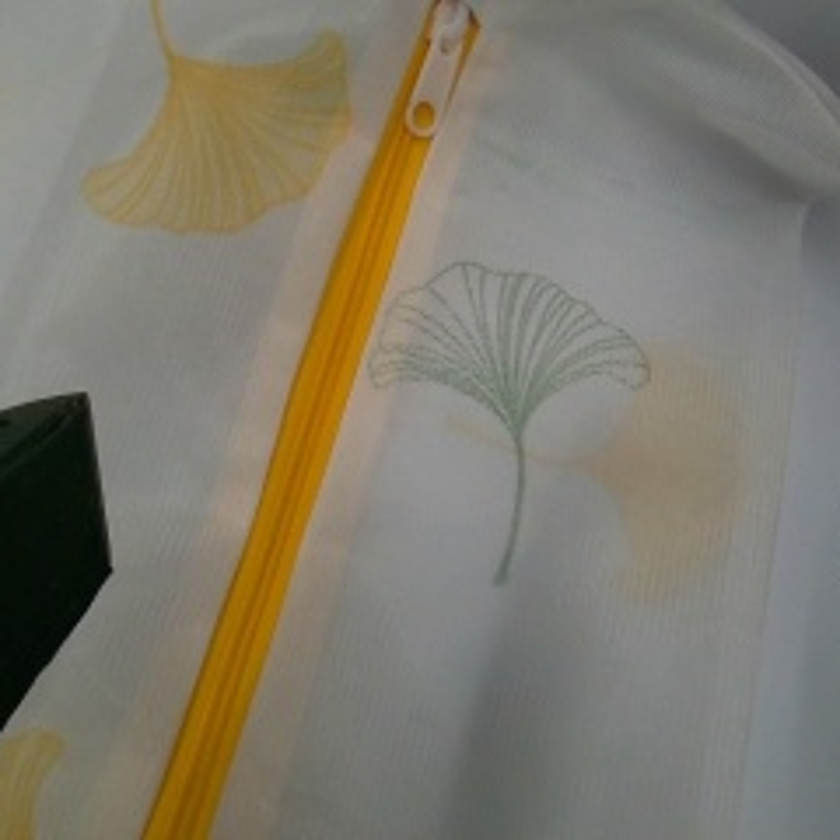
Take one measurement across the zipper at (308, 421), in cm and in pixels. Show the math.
True size ≈ 1.1 cm
Opposite edges: (284, 413), (337, 431)
Apparent size = sqrt((337 - 284)^2 + (431 - 413)^2) = 56 px
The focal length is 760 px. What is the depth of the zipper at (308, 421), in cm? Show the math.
Depth = focal length * true size / apparent size = 760 * 1.1 / 56 = 14.9 cm
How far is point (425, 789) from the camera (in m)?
0.132
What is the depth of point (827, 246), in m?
0.184
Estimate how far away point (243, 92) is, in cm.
18.1
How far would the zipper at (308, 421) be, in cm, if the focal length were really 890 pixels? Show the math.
Depth = focal length * true size / apparent size = 890 * 1.1 / 56 = 17.5 cm
